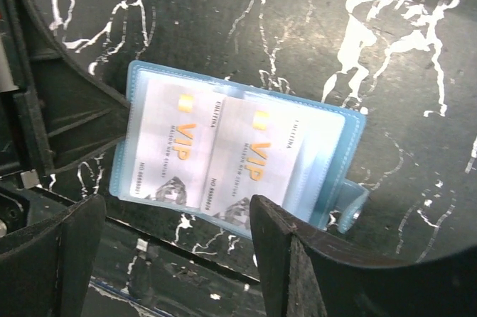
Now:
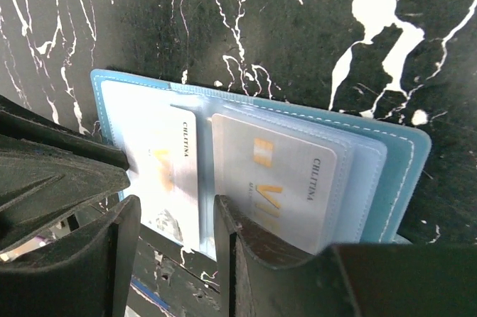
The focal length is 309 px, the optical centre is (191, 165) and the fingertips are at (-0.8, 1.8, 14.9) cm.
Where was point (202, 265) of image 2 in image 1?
[198, 235]
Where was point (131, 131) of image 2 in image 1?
[162, 111]
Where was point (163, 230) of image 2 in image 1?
[163, 200]
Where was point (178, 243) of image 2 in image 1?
[179, 210]
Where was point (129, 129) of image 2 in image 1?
[160, 109]
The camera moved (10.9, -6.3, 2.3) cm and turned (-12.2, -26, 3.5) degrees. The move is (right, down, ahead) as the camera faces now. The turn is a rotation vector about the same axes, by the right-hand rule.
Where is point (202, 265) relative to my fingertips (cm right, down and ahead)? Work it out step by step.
Same point in image 1: (198, 235)
Lens distortion: small
Corrected for the turn = (198, 235) rotated by (12.2, 26, -3.5) degrees = (351, 166)
Disparity in x = 351 - 202 = 149 px
Pixels from centre = 351 - 191 = 160 px
Depth = (focal length × move right - pixels from centre × move ahead) / disparity = (309 × 10.9 - 160 × 2.3) / 149 = (3368.1 - 368) / 149 = 3000.1 / 149 = 20.1 cm
Right of the camera = (x - centre x) × depth / focal length = (202 - 191) × 20.1 / 309 = 0.7 cm
Down from the camera = (y - centre y) × depth / focal length = (265 - 165) × 20.1 / 309 = 6.5 cm
From the fingertips = (right, down, depth) - fingertips = (0.7, 6.5, 20.1) - (-0.8, 1.8, 14.9) = (1.5, 4.7, 5.2) cm
Would the fingertips close on that exact spot? no
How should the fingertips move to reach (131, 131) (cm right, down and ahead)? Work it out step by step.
Same point in image 1: (162, 111)
Lens distortion: small
Corrected for the turn = (162, 111) rotated by (12.2, 26, -3.5) degrees = (305, 30)
Disparity in x = 305 - 131 = 174 px
Pixels from centre = 305 - 191 = 114 px
Depth = (focal length × move right - pixels from centre × move ahead) / disparity = (309 × 10.9 - 114 × 2.3) / 174 = (3368.1 - 262.2) / 174 = 3105.9 / 174 = 17.9 cm
Right of the camera = (x - centre x) × depth / focal length = (131 - 191) × 17.9 / 309 = -3.5 cm
Down from the camera = (y - centre y) × depth / focal length = (131 - 165) × 17.9 / 309 = -2.0 cm
From the fingertips = (right, down, depth) - fingertips = (-3.5, -2.0, 17.9) - (-0.8, 1.8, 14.9) = (-2.7, -3.8, 3.0) cm
Would the fingertips close on that exact spot? no
